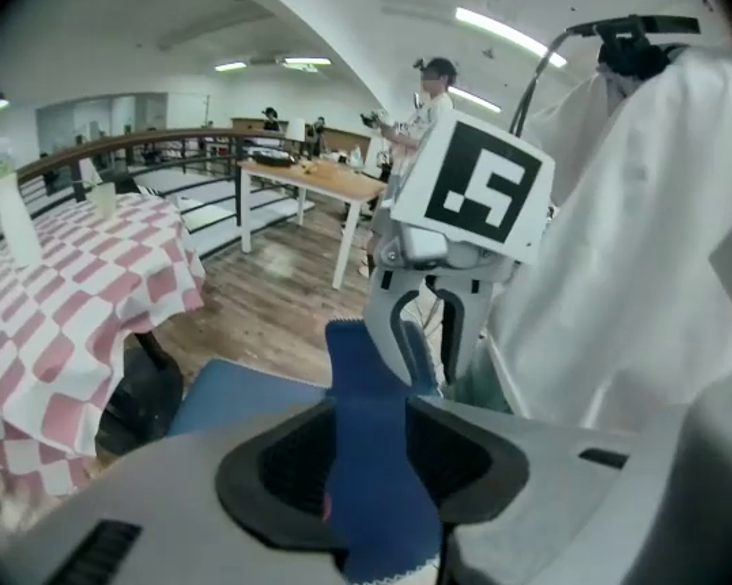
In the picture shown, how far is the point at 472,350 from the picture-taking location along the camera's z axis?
0.155 m

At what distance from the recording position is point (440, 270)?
134mm

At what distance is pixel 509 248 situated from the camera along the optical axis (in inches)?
3.98

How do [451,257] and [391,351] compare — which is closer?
[451,257]

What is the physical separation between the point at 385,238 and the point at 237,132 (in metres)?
2.041

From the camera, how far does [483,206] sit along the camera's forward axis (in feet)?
0.307

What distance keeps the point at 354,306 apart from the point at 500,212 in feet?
4.733

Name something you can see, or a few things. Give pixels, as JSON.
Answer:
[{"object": "seat", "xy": [244, 400]}]

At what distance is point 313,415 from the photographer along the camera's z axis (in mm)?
71

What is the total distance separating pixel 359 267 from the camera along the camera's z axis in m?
1.976

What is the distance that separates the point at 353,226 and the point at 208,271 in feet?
3.784

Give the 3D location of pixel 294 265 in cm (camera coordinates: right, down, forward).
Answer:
(-61.8, -23.2, 171.8)

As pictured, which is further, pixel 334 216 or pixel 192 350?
pixel 334 216

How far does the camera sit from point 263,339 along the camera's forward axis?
1.083m

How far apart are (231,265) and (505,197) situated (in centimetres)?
181.1

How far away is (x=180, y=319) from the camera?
980mm

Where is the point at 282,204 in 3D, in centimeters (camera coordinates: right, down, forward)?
(-109.6, -115.9, 248.6)

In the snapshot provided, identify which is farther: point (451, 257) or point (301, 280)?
point (301, 280)
